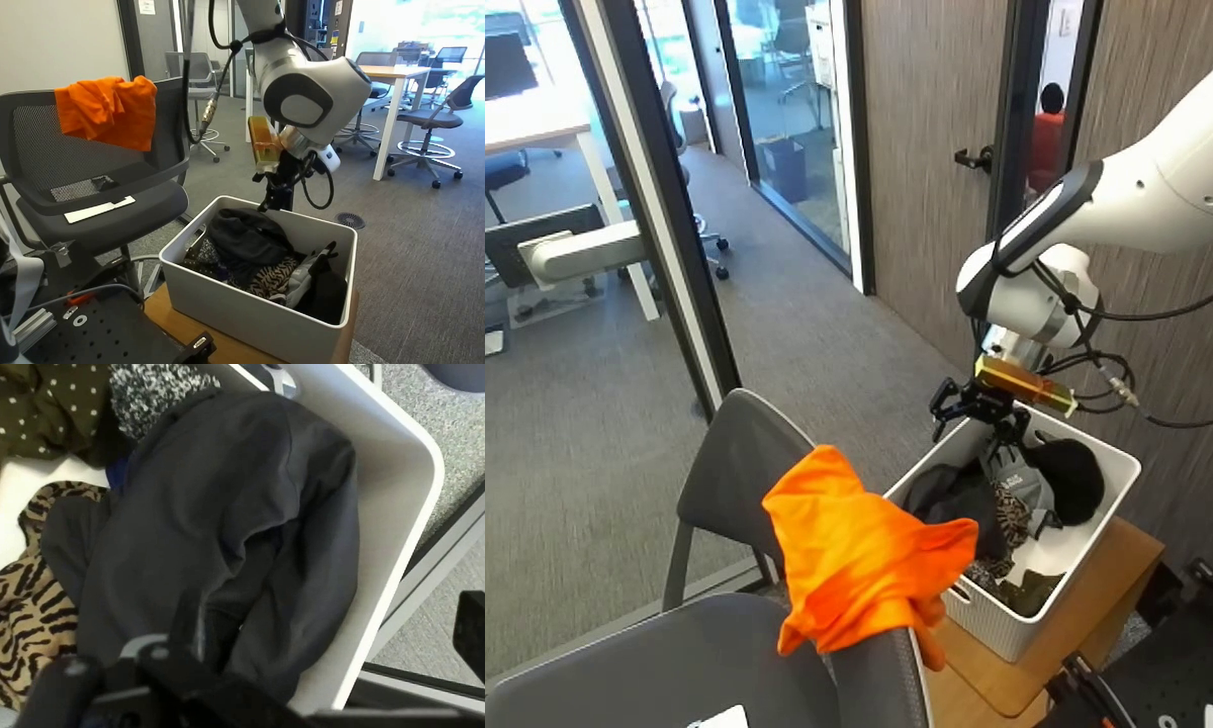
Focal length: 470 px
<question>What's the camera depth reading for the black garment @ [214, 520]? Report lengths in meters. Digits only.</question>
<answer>0.27</answer>
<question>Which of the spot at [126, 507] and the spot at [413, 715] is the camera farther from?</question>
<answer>spot at [126, 507]</answer>
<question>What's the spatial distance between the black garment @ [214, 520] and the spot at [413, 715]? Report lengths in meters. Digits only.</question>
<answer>0.18</answer>
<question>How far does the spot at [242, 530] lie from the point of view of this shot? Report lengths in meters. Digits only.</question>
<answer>0.26</answer>
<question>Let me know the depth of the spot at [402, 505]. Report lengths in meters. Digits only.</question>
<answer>0.29</answer>
